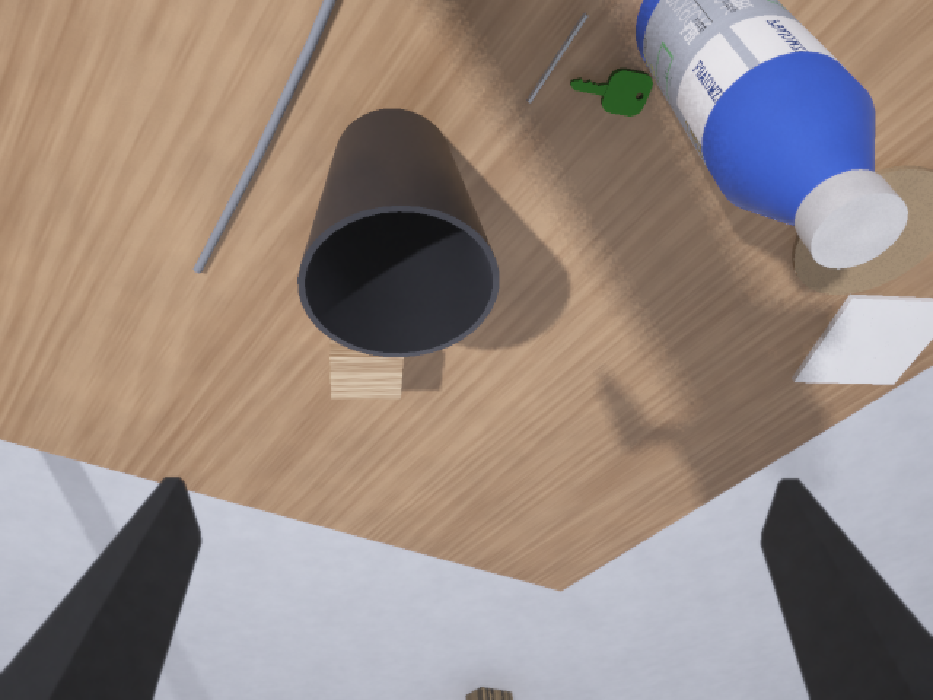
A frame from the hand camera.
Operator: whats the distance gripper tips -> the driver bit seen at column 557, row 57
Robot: 28.6 cm.
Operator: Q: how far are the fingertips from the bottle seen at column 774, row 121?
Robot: 19.2 cm.
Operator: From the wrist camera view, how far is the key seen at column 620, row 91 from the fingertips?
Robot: 29.9 cm.
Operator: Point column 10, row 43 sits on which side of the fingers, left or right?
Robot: Left.
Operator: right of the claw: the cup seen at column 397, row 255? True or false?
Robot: False.
